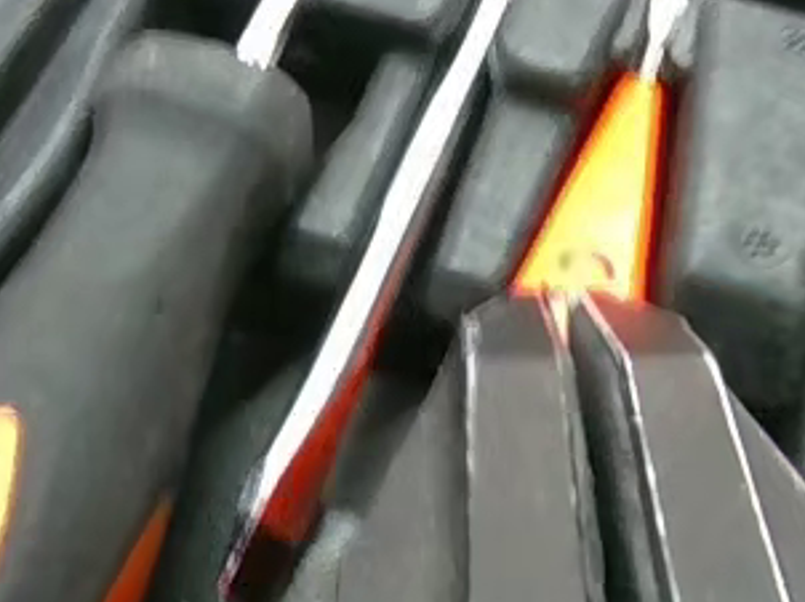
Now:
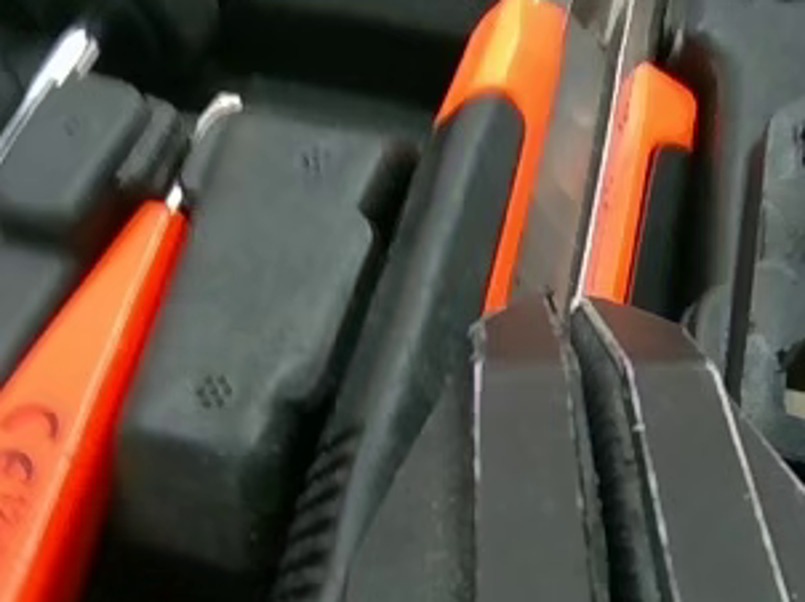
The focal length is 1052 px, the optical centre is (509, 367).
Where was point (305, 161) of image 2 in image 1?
[789, 43]
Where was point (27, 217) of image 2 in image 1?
[534, 78]
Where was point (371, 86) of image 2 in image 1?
out of view
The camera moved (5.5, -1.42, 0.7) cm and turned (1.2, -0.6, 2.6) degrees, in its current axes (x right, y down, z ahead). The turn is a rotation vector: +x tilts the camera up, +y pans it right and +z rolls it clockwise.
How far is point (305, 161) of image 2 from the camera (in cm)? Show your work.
In image 1: (789, 43)
Lens distortion: small
Corrected for the turn = (789, 43) rotated by (-1.2, 0.6, -2.6) degrees = (785, 54)
Shift in x = 785 - 305 = 480 px
Pixels from centre = 785 - 509 = 276 px
Depth = (focal length × move right - pixels from centre × move ahead) / shift = (1052 × 5.5 - 276 × 0.7) / 480 = (5786 - 193.2) / 480 = 5592.8 / 480 = 11.7 cm
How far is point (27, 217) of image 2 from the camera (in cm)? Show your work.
In image 1: (534, 78)
Lens distortion: small
Corrected for the turn = (534, 78) rotated by (-1.2, 0.6, -2.6) degrees = (532, 100)
Shift in x = 532 - 27 = 505 px
Pixels from centre = 532 - 509 = 23 px
Depth = (focal length × move right - pixels from centre × move ahead) / shift = (1052 × 5.5 - 23 × 0.7) / 505 = (5786 - 16.1) / 505 = 5769.9 / 505 = 11.4 cm
